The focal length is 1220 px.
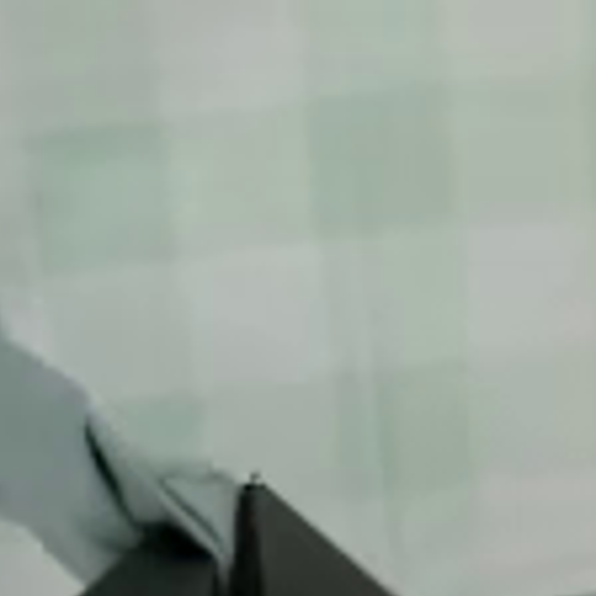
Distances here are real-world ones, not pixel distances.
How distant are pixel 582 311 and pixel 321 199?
87 millimetres

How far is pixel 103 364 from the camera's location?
355 millimetres

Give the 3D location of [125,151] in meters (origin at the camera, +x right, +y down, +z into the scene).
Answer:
(-0.049, -0.041, 0.342)

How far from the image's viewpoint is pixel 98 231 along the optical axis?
1.136 feet

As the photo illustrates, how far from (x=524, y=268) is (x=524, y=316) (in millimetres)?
15

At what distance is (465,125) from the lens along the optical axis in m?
0.35

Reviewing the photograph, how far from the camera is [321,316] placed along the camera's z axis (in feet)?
1.18

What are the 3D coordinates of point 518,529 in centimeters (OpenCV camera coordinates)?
(6.8, 7.2, 38.5)

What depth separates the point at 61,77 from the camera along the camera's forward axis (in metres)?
0.34

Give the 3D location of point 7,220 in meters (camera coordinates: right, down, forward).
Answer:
(-0.082, -0.022, 0.342)

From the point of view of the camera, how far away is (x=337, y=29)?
34.2 cm

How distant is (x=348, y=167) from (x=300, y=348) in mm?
55

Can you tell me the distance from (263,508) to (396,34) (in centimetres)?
19.5

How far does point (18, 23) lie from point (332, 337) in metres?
0.13

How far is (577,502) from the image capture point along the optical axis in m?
0.39

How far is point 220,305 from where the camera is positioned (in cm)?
35.5

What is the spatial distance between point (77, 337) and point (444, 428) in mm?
114

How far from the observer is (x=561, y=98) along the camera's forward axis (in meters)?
0.36
